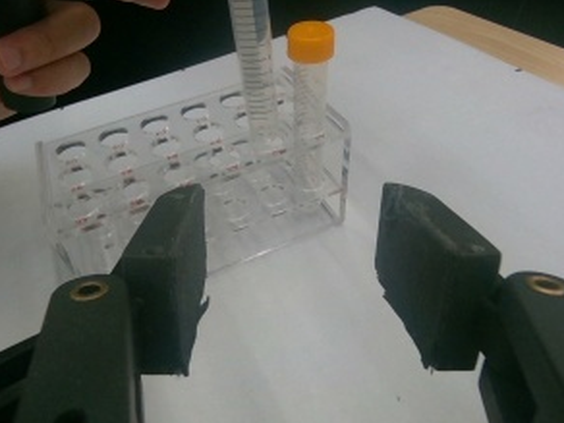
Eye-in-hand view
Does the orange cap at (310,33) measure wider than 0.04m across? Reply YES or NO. NO
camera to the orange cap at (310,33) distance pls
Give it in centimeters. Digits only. 18
